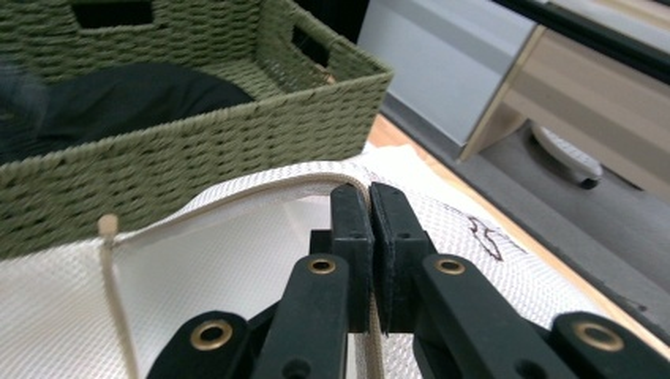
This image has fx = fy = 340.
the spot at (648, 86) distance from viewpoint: 1.008 meters
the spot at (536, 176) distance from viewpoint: 1.562 meters
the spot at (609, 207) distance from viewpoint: 1.509 meters
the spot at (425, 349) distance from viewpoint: 0.069 meters
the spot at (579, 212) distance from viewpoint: 1.447 meters
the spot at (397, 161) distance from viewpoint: 0.430 meters
